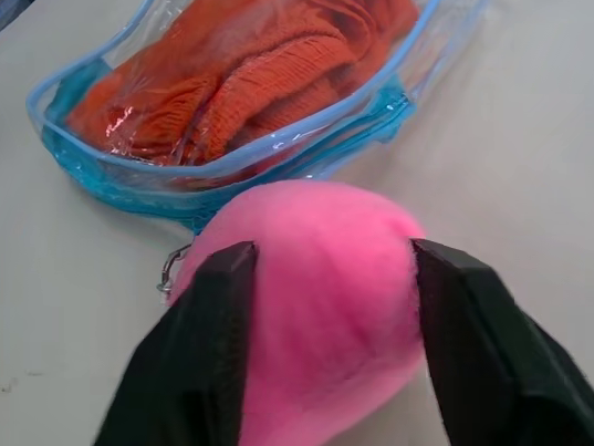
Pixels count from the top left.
In the comparison between the point at (47,403) and the point at (301,301), the closer to the camera is the point at (301,301).
In the comparison between the point at (500,47) and the point at (207,286), the closer to the camera is the point at (207,286).
In the comparison between the point at (500,106) and the point at (339,384), the closer to the camera is the point at (339,384).
As far as I can tell, the point at (374,333) is 9 cm from the camera.
From the point at (207,286) to the point at (339,384) it is 4 cm.
The distance of the point at (500,47) from the point at (301,301) is about 18 cm.
